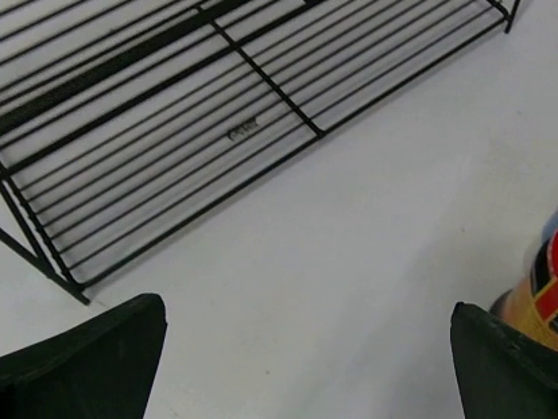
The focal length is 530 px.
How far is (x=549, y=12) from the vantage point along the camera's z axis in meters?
0.482

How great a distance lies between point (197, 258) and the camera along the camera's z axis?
0.387 m

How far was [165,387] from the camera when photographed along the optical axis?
343 millimetres

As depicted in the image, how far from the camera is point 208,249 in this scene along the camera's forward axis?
0.390 meters

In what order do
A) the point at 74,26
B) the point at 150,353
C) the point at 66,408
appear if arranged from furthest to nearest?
the point at 74,26 → the point at 150,353 → the point at 66,408

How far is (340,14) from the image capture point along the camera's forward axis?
498 mm

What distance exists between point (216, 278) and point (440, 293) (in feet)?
0.517

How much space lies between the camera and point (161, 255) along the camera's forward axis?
1.283 feet

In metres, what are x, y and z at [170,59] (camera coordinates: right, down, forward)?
(-0.094, -0.130, 0.483)

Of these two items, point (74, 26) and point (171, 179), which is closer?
point (171, 179)

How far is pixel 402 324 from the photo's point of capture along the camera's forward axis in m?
0.350

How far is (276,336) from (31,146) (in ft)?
0.847

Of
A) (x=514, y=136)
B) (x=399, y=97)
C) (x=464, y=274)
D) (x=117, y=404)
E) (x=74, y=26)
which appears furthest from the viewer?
(x=74, y=26)

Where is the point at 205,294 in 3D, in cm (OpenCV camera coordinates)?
(-5.1, 6.0, 37.3)

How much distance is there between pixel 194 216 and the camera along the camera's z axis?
0.404 m

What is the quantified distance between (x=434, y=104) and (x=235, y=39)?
18.6cm

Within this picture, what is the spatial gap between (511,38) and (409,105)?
124mm

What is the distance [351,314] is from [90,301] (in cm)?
18.2

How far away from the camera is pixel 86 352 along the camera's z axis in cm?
10.5

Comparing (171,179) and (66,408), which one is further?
(171,179)

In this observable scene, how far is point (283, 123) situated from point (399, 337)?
0.649ft

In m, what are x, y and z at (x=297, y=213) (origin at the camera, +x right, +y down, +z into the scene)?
(0.014, 0.003, 0.399)

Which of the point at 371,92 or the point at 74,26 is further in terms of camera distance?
the point at 74,26
